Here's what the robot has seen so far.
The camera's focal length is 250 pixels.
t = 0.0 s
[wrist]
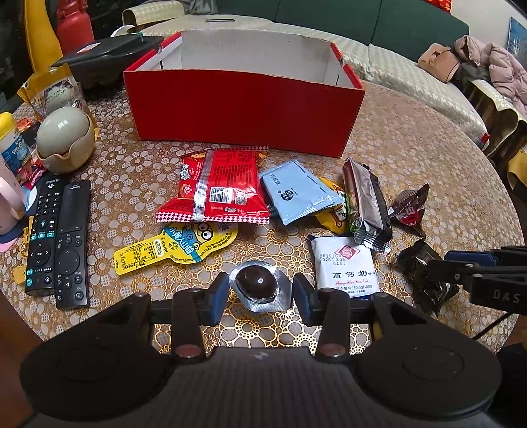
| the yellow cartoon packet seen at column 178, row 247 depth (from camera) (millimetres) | 207 |
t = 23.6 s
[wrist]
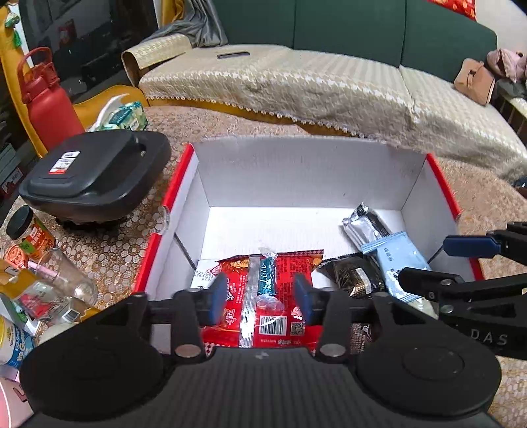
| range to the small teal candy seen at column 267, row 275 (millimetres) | 194 |
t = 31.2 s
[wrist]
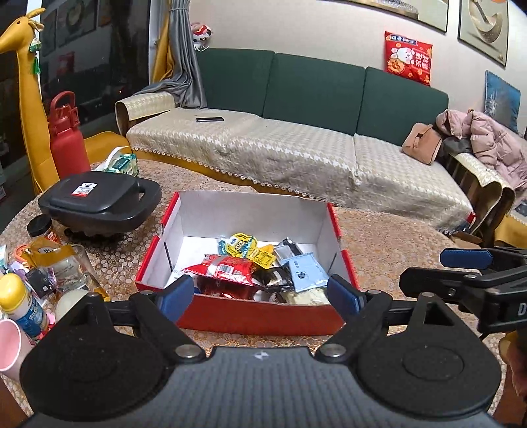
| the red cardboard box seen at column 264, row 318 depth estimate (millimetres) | 284 |
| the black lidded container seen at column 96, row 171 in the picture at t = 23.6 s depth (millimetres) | 254 |
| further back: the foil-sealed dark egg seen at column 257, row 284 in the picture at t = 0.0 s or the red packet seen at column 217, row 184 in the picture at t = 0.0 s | red packet |
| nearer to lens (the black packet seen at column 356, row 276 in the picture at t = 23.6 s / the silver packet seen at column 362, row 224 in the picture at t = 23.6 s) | black packet |
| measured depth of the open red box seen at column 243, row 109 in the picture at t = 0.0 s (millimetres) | 255 |
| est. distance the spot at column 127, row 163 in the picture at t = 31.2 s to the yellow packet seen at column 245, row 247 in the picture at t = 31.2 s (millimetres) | 428 |
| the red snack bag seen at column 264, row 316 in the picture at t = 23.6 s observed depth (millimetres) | 166 |
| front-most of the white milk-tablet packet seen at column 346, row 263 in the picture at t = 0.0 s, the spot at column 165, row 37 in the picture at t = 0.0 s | white milk-tablet packet seen at column 346, row 263 in the picture at t = 0.0 s |
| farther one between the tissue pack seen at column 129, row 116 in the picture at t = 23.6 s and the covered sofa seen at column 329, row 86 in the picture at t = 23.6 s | covered sofa |
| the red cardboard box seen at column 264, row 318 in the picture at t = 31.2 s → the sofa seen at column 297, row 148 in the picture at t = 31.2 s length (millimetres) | 907 |
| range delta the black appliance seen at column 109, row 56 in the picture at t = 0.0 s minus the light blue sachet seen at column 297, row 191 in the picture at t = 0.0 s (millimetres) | 70 |
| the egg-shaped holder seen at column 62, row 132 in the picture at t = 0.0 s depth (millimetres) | 213 |
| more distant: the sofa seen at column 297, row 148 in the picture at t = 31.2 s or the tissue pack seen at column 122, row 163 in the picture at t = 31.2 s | sofa |
